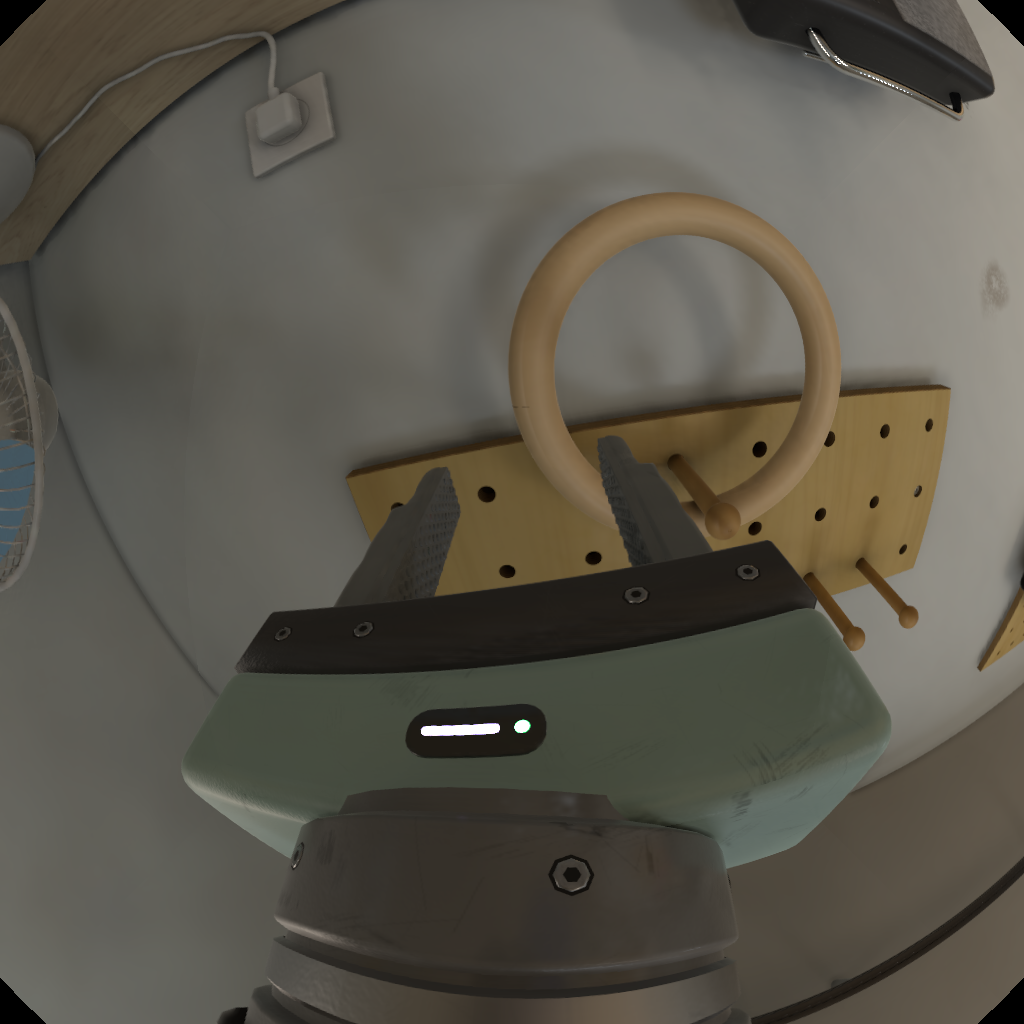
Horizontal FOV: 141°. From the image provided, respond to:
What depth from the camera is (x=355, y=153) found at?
0.237 metres

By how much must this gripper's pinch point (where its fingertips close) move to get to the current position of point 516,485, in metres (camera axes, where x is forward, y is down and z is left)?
(0.156, -0.006, 0.003)

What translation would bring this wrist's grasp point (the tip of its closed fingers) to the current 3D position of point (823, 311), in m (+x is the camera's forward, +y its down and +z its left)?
(0.008, -0.113, -0.193)

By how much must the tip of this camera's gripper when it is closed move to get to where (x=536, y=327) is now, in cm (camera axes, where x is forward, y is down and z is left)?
(3.2, -8.7, -0.7)

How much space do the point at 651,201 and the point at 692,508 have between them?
201 mm

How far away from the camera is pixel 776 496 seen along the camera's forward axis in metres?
0.256

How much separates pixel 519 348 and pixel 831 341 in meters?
0.208

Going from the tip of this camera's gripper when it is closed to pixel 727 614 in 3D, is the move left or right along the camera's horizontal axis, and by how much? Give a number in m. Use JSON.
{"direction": "right", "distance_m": 0.027}

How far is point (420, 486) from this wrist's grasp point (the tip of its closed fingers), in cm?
4.7

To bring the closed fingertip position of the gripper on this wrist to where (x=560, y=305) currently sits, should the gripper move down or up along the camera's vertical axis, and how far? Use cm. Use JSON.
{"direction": "up", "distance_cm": 9.9}

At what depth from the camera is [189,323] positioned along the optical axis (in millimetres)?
304

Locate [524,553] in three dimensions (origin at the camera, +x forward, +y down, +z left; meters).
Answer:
(0.372, 0.037, -0.011)

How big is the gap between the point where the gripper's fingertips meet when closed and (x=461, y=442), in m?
0.185

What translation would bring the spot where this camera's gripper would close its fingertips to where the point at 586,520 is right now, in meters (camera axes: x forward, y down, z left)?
(0.169, 0.023, -0.057)

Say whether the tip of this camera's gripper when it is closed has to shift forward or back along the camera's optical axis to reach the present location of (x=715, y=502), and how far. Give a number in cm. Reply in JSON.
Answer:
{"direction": "forward", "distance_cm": 5.8}

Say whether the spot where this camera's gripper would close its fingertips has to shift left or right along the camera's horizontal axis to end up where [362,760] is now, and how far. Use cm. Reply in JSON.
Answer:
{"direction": "left", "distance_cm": 2.7}

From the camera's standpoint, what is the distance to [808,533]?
0.348 metres

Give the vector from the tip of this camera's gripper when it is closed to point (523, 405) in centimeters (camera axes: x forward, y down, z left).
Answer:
(5.5, -4.7, 0.0)

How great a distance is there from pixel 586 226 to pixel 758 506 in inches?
8.47

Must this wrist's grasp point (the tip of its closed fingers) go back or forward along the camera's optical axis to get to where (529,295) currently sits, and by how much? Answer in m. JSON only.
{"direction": "forward", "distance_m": 0.027}
